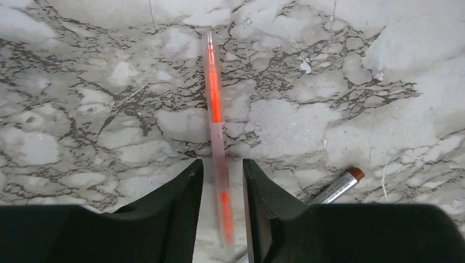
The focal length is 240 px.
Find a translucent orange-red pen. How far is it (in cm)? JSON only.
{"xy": [210, 51], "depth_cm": 13.9}
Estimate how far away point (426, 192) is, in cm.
20.0
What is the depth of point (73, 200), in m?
0.154
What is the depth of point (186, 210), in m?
0.096
